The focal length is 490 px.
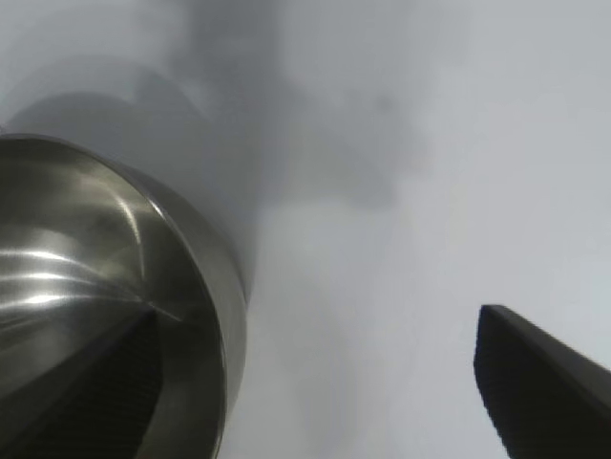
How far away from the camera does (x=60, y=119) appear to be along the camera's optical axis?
0.352 meters

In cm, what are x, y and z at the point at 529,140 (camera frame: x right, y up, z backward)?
(12.6, 4.5, -28.2)

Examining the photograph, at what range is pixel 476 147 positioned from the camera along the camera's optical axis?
289 millimetres

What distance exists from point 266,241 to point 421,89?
13.5 centimetres

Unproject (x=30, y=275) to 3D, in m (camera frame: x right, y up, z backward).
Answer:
(-0.178, -0.036, -0.315)

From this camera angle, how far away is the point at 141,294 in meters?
0.322

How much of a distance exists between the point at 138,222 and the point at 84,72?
0.388ft

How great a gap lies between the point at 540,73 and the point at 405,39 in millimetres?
79

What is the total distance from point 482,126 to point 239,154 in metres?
0.152

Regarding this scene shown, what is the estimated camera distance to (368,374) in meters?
0.305

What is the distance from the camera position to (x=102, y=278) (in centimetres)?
32.6

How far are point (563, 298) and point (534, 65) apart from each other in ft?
0.437

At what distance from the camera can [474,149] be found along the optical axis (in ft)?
0.948

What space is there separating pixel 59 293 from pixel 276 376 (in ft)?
0.498

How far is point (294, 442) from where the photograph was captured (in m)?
0.317

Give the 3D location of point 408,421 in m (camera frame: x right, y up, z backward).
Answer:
(0.060, -0.123, -0.300)

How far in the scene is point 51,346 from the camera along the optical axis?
0.318 metres

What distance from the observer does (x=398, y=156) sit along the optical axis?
29.9 cm
